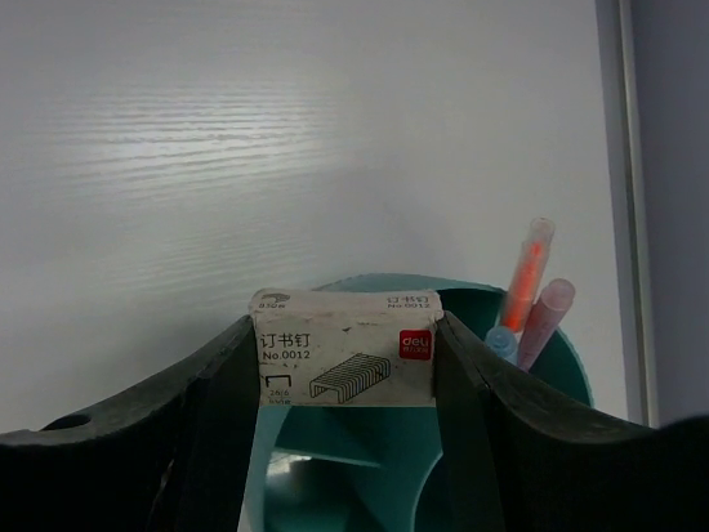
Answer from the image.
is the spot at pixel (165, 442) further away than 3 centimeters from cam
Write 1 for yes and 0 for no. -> 1
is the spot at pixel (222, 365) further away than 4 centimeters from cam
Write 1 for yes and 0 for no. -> 1
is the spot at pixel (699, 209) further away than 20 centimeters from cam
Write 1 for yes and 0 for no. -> 1
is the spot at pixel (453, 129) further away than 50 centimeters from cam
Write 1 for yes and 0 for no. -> 0
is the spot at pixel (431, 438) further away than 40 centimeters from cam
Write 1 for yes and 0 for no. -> 0
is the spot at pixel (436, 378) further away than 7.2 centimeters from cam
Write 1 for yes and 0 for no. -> 1
